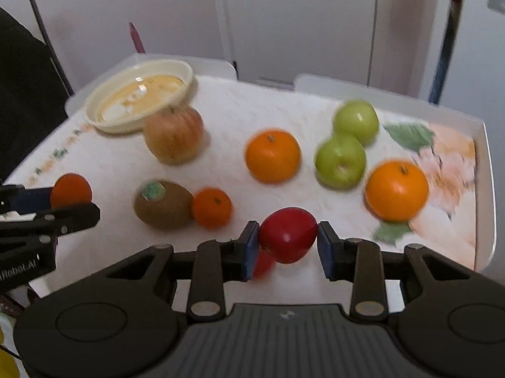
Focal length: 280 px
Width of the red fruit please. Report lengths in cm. 2.6 cm.
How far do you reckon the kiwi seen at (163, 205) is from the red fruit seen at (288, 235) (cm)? 15.6 cm.
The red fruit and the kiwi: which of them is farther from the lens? The kiwi.
